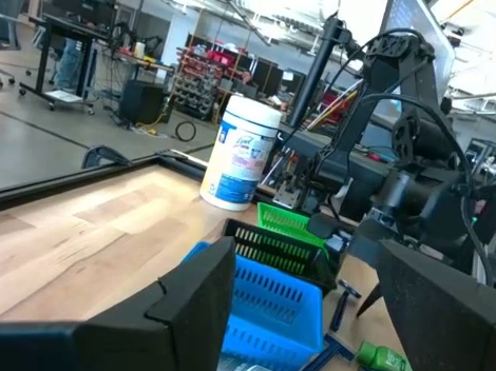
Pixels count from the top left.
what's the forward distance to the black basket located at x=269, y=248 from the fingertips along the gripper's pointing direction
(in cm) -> It's 35.6 centimetres.
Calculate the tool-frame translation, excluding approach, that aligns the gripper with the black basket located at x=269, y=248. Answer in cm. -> The in-plane displacement from the gripper axis to the black basket located at x=269, y=248 amounts to 2.2 centimetres left and 19.6 centimetres down.
